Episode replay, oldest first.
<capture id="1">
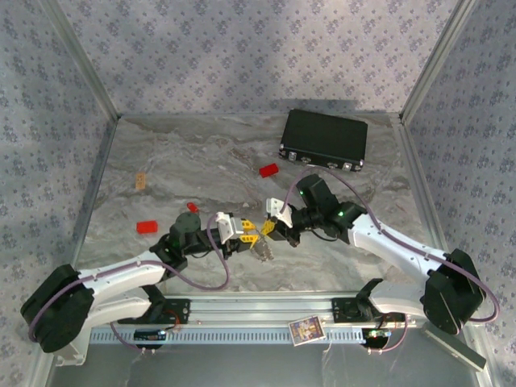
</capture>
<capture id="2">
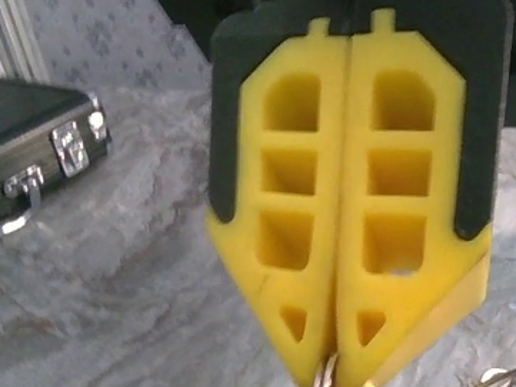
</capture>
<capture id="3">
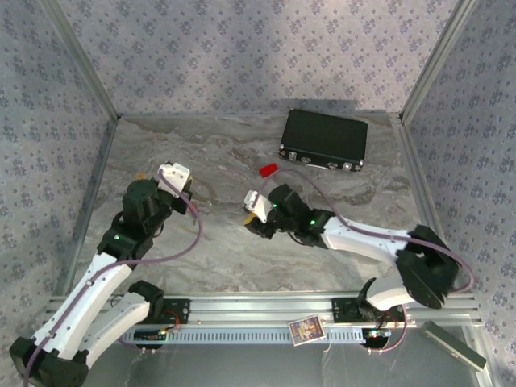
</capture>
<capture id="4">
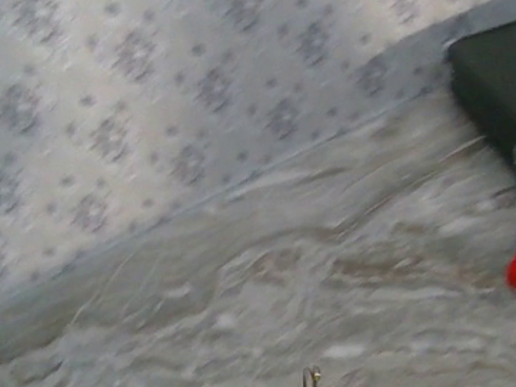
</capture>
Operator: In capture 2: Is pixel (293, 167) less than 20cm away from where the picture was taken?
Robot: yep
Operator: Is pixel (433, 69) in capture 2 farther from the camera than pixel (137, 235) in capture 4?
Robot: nope
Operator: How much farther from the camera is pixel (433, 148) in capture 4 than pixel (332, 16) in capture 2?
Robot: 46.6cm
